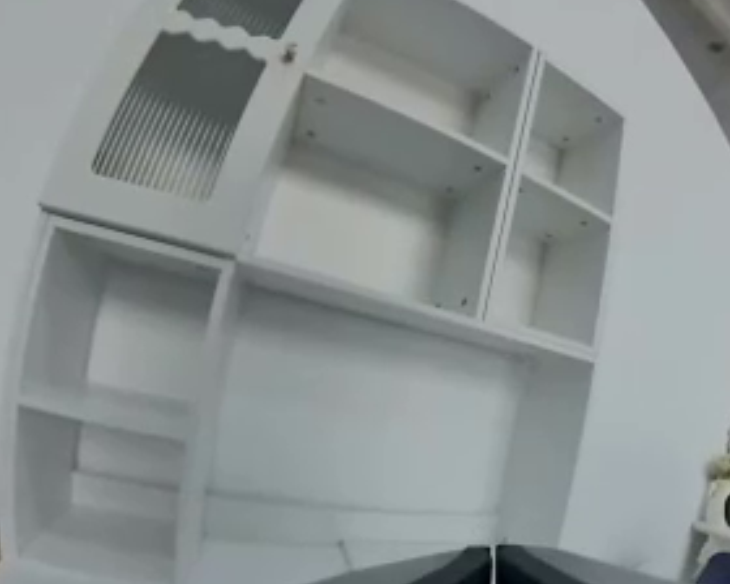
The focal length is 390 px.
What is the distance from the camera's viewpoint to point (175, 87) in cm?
59.5

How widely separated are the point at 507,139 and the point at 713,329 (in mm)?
1305

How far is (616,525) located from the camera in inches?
37.97

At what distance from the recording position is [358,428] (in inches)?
32.93

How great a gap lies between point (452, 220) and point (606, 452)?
2.787 ft

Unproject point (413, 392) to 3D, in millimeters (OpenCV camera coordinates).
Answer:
(102, 225, 870)

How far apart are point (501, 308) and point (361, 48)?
28.92 inches

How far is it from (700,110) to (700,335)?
1.101 m

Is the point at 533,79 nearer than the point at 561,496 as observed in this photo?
No

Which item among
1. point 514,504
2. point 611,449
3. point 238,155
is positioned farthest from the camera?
point 611,449

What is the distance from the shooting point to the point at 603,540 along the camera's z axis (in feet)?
3.100

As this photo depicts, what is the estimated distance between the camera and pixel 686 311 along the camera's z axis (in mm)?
1152

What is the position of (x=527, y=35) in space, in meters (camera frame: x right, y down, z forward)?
(0.443, -0.824, 1.076)

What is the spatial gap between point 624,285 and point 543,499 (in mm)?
743

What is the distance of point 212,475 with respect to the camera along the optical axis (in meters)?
0.765

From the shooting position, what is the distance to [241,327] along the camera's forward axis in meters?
0.815

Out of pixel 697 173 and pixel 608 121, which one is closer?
pixel 608 121

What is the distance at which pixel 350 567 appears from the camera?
0.678m

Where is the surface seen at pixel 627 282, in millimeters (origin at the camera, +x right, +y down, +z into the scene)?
(820, -53, 1072)

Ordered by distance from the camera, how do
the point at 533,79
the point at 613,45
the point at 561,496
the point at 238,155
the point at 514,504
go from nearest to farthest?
1. the point at 238,155
2. the point at 561,496
3. the point at 533,79
4. the point at 514,504
5. the point at 613,45

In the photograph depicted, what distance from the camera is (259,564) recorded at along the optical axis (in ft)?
2.154

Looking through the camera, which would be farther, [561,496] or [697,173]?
[697,173]

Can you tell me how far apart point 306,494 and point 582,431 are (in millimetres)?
606
